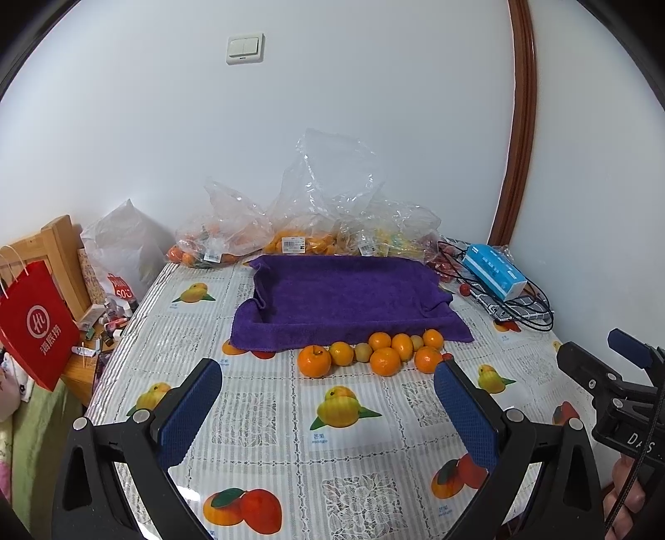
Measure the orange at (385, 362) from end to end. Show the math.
Physical size ≈ 4.0 cm
Opposite edges: (382, 347), (388, 376)
Size in pixels = √((388 − 382)² + (376 − 347)²) = 30 px
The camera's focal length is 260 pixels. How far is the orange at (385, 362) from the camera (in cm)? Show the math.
Distance from the camera = focal length × physical size / size in pixels = 260 × 4.0 / 30 = 34.7 cm
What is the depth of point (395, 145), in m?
0.57
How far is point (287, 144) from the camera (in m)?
0.55
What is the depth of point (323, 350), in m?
0.32
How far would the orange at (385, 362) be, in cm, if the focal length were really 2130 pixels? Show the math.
Distance from the camera = focal length × physical size / size in pixels = 2130 × 4.0 / 30 = 284.0 cm
